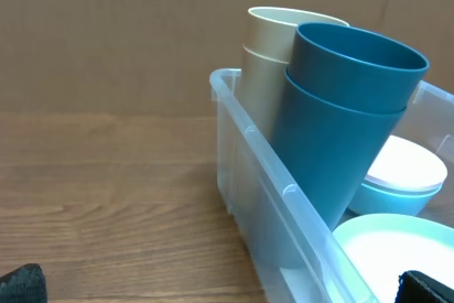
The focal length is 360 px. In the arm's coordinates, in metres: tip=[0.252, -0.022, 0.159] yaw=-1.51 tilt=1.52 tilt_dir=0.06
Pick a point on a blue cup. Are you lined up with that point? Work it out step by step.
Blue cup: pixel (356, 67)
Spot straight below the gripper: below the image
Error right in the image ≈ 0.075 m
Error up in the image ≈ 0.143 m
Image right, in the arm's axes = (cos(yaw), sin(yaw)) = (cos(-1.51), sin(-1.51)) = (0.061, -0.998)
Image up, in the arm's axes = (-sin(yaw), cos(yaw)) = (0.998, 0.061)
Move = error right × image right + error up × image up = 0.075 × (0.061, -0.998) + 0.143 × (0.998, 0.061) = (0.147, -0.066) m
New position = tip + move = (0.252, -0.022) + (0.147, -0.066) = (0.399, -0.088) m
Distance to move = √(0.147² + (-0.066)²) = 0.161 m
Lined up (within 0.02 m)? 0.161 ≥ 0.02, so no
